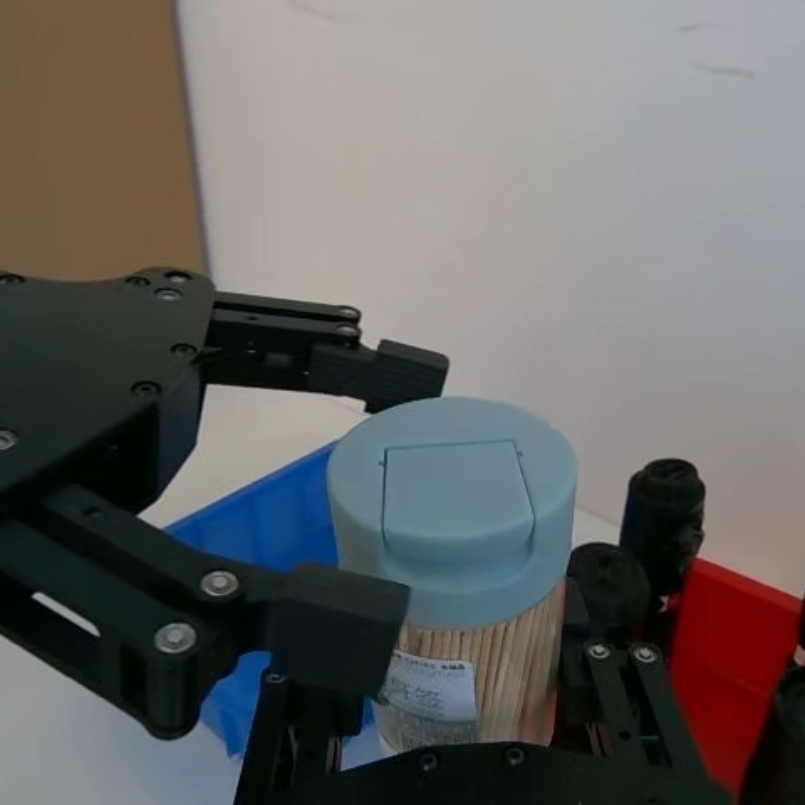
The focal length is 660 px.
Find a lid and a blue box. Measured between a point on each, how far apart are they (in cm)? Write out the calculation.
Lid: at (450, 487), depth: about 11.4 cm
Blue box: at (274, 524), depth: about 49.3 cm
Offset across the image: about 14.8 cm
Depth offset = 49.3 - 11.4 = 37.9 cm
Straight-line distance = sqrt(offset across the image^2 + depth offset^2) = sqrt(14.8^2 + 37.9^2) = 40.7 cm
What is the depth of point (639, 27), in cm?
40.9
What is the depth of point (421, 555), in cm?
10.6
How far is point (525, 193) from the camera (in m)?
0.507
